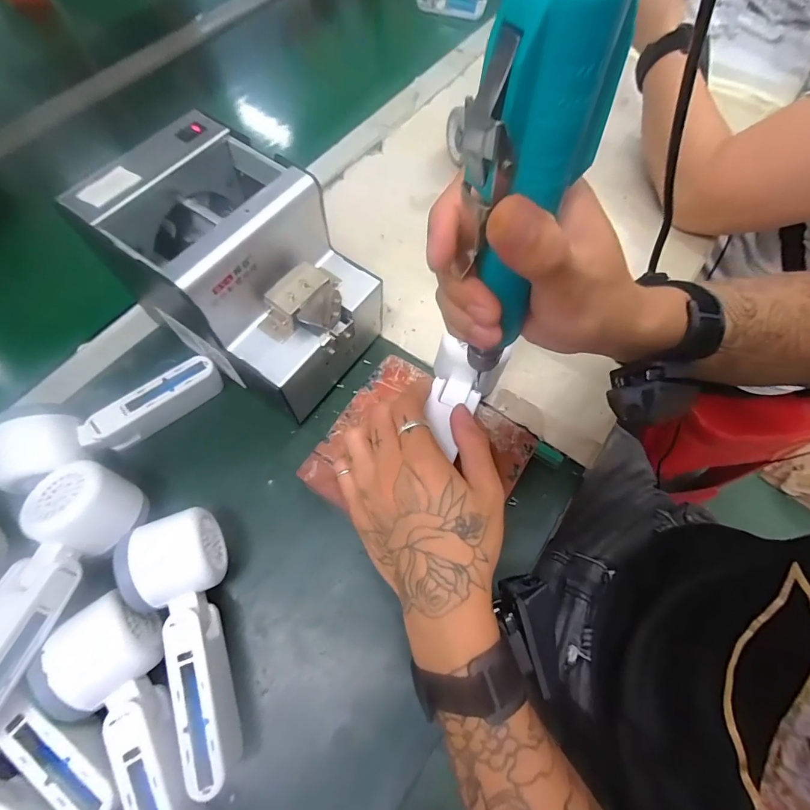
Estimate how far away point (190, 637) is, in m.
0.246
